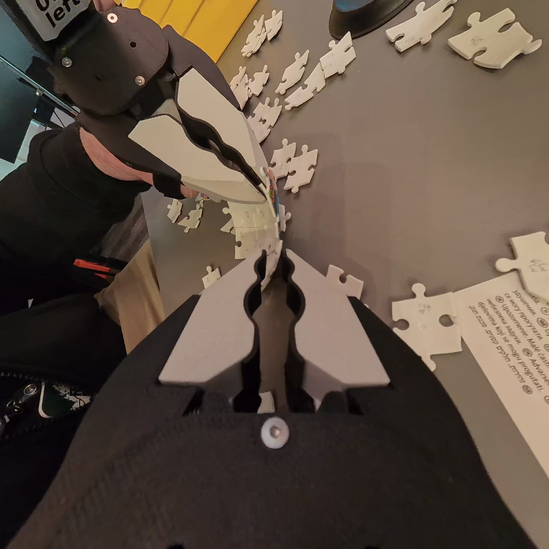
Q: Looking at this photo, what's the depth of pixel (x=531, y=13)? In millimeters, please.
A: 116
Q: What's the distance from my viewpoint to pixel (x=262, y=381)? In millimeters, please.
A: 159
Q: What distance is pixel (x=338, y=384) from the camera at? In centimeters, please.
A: 6.4
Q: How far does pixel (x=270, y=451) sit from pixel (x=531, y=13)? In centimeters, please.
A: 22.4
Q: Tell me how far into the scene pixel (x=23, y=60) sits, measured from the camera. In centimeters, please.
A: 226.3
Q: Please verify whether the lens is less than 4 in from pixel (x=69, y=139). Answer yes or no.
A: no
